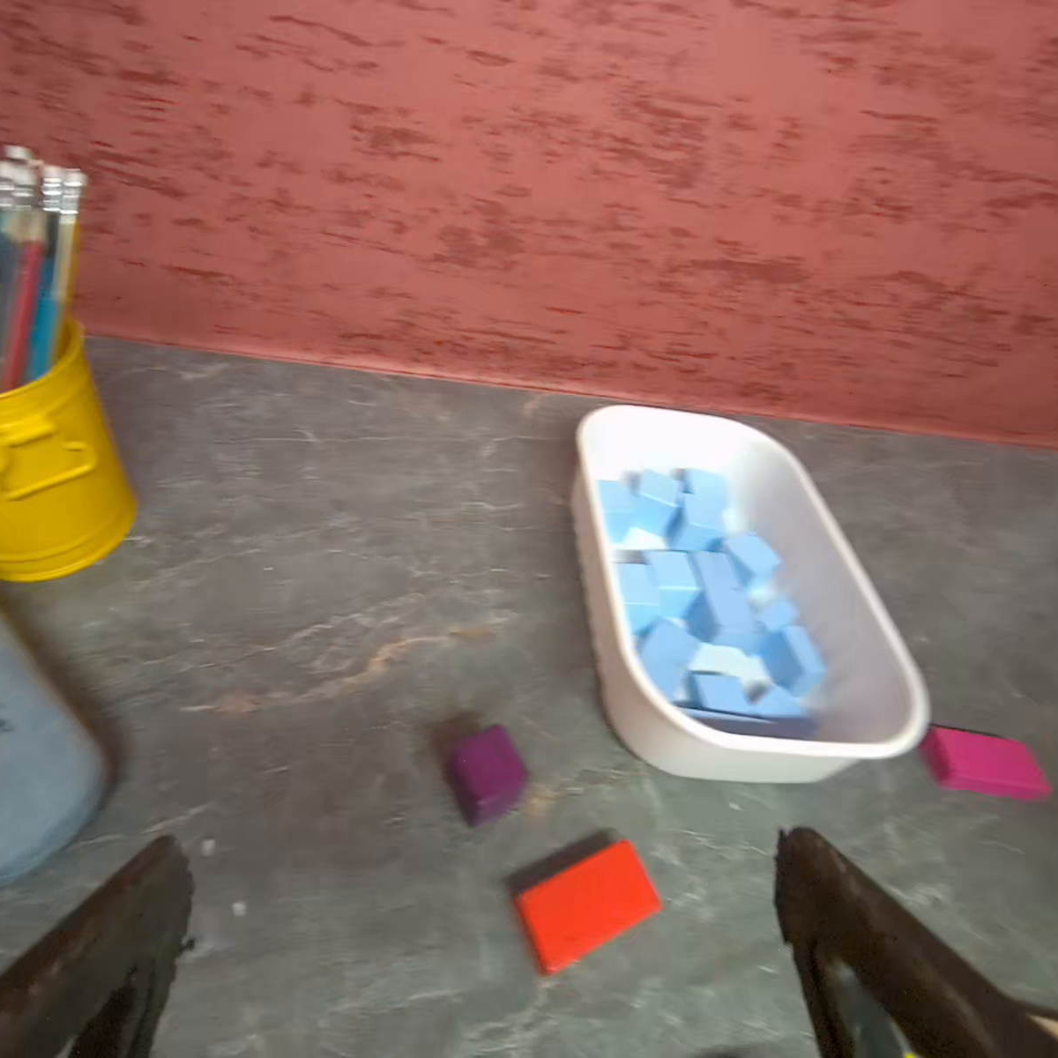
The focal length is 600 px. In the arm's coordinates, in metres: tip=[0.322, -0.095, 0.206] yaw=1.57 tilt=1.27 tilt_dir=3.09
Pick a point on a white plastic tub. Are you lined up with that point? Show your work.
White plastic tub: at (868, 707)
Spot straight below the gripper: (395, 1046)
Offset right in the image ≈ 0.245 m
Offset up in the image ≈ 0.137 m
Image right, in the arm's axes = (cos(yaw), sin(yaw)) = (cos(1.57), sin(1.57)) = (0.001, 1.000)
Image up, in the arm's axes = (-sin(yaw), cos(yaw)) = (-1.000, 0.001)
Move = offset right × image right + offset up × image up = 0.245 × (0.001, 1.000) + 0.137 × (-1.000, 0.001) = (-0.137, 0.245) m
Goal = tip + move = (0.322, -0.095) + (-0.137, 0.245) = (0.185, 0.150) m
Length of the move = √((-0.137)² + 0.245²) = 0.281 m
Lined up (within 0.02 m)? 0.281 ≥ 0.02, so no
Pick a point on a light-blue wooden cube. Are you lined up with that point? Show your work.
Light-blue wooden cube: at (668, 563)
Spot straight below the gripper: (395, 1046)
Offset right in the image ≈ 0.149 m
Offset up in the image ≈ 0.226 m
Image right, in the arm's axes = (cos(yaw), sin(yaw)) = (cos(1.57), sin(1.57)) = (0.001, 1.000)
Image up, in the arm's axes = (-sin(yaw), cos(yaw)) = (-1.000, 0.001)
Move = offset right × image right + offset up × image up = 0.149 × (0.001, 1.000) + 0.226 × (-1.000, 0.001) = (-0.226, 0.149) m
Goal = tip + move = (0.322, -0.095) + (-0.226, 0.149) = (0.096, 0.054) m
Length of the move = √((-0.226)² + 0.149²) = 0.271 m
Lined up (within 0.02 m)? 0.271 ≥ 0.02, so no
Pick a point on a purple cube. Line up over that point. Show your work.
Purple cube: at (486, 769)
Spot straight below the gripper: (395, 1046)
Offset right in the image ≈ 0.031 m
Offset up in the image ≈ 0.092 m
Image right, in the arm's axes = (cos(yaw), sin(yaw)) = (cos(1.57), sin(1.57)) = (0.001, 1.000)
Image up, in the arm's axes = (-sin(yaw), cos(yaw)) = (-1.000, 0.001)
Move = offset right × image right + offset up × image up = 0.031 × (0.001, 1.000) + 0.092 × (-1.000, 0.001) = (-0.092, 0.031) m
Goal = tip + move = (0.322, -0.095) + (-0.092, 0.031) = (0.230, -0.064) m
Length of the move = √((-0.092)² + 0.031²) = 0.097 m
Lined up before moving (within 0.02 m)? 0.097 ≥ 0.02, so no
